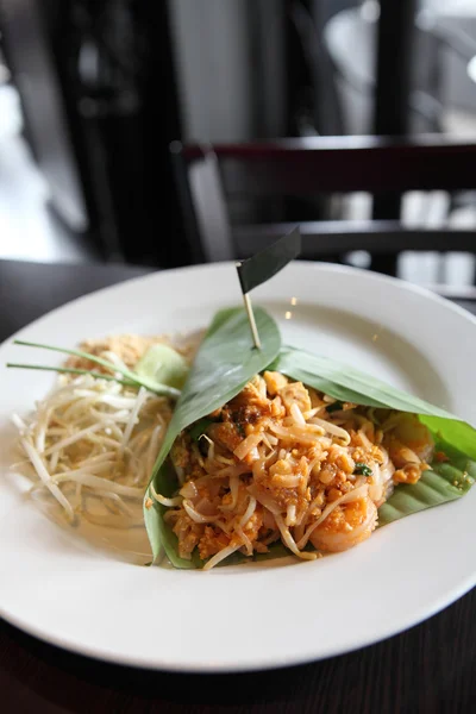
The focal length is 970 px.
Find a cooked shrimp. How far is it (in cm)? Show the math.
Location: (346, 526)
Opposite edges: (314, 546), (375, 507)
Size in pixels = √((375 − 314)² + (546 − 507)²) = 72 px
Actual size ≈ 3.5 cm
Depth = focal length × actual size / size in pixels = 970 × 3.5 / 72 = 47.2 cm
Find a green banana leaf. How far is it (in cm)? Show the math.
Location: (206, 396)
Opposite edges: (154, 558), (256, 308)
Size in pixels = √((256 − 154)² + (558 − 308)²) = 270 px
Actual size ≈ 15.8 cm
Depth = focal length × actual size / size in pixels = 970 × 15.8 / 270 = 56.8 cm
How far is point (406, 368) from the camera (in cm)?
60.6
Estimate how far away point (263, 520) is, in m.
0.496
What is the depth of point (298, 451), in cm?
50.8
